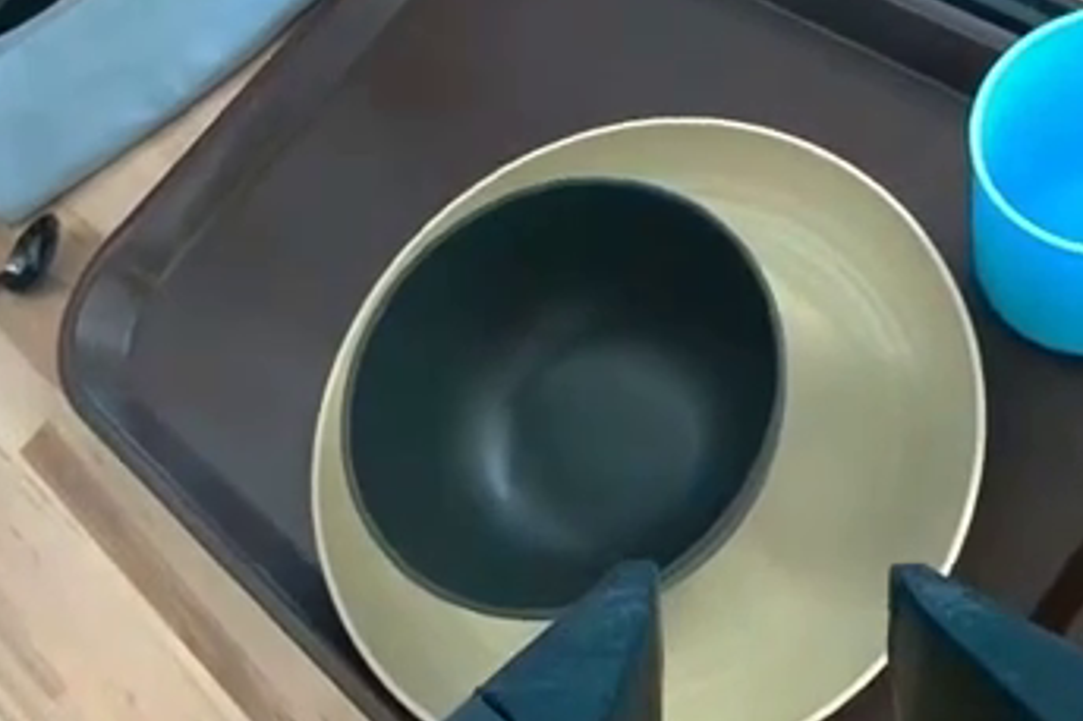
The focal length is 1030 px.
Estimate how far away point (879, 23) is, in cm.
42.5
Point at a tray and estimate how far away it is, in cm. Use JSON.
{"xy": [571, 1], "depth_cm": 48.8}
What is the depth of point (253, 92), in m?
0.497
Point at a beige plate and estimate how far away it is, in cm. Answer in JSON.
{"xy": [873, 476], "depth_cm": 36.5}
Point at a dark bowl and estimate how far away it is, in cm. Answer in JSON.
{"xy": [565, 391], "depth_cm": 38.6}
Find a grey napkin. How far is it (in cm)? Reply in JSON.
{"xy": [67, 89], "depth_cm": 55.1}
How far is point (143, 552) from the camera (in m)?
0.448
